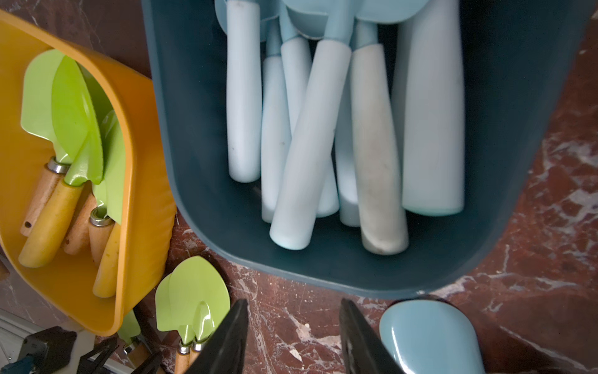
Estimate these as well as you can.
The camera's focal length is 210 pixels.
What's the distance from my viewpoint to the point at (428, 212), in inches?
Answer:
About 3.9in from the camera.
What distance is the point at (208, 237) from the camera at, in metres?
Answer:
Looks like 0.129m.
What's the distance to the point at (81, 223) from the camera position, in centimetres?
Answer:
Estimated at 22.0cm.
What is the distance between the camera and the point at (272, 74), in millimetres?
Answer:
Roughly 135mm.
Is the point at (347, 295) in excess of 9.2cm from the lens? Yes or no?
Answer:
Yes
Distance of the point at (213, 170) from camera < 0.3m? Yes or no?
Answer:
Yes
